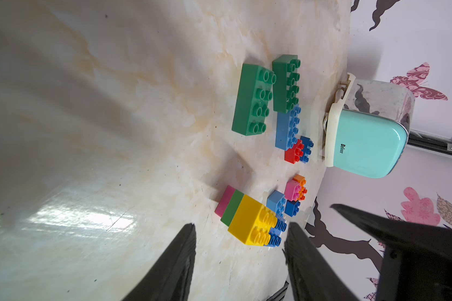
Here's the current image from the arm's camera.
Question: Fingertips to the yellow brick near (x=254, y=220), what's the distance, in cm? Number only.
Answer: 5.5

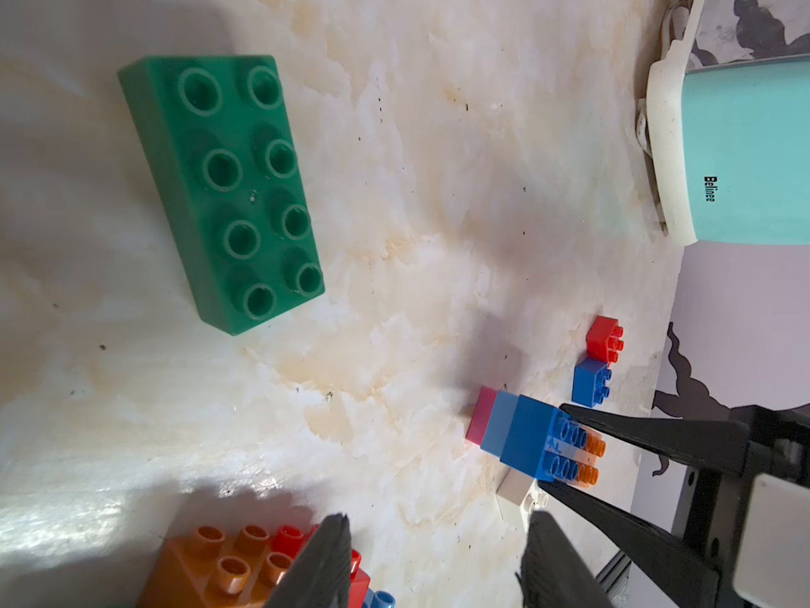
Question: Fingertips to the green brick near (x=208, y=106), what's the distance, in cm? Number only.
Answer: 10.6

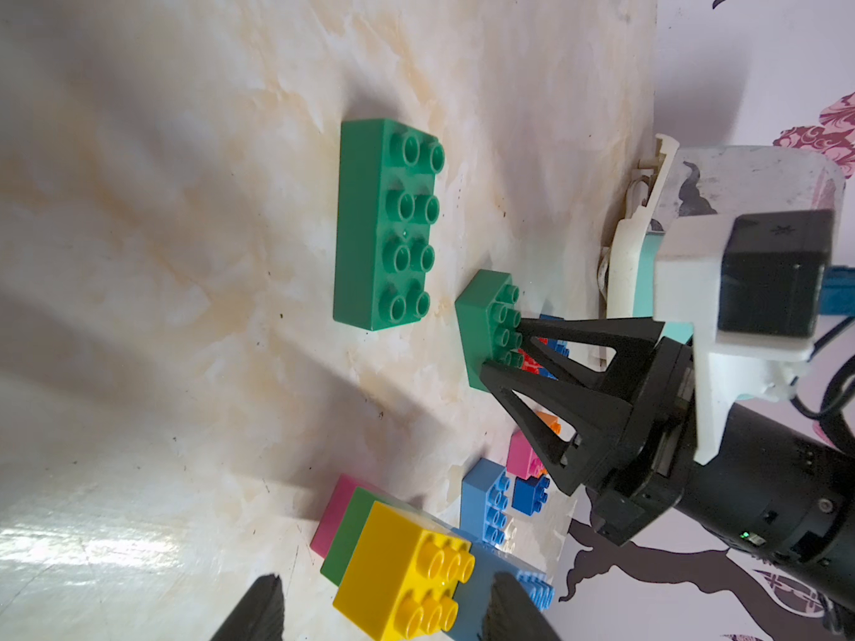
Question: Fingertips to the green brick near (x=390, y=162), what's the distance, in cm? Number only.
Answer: 11.6

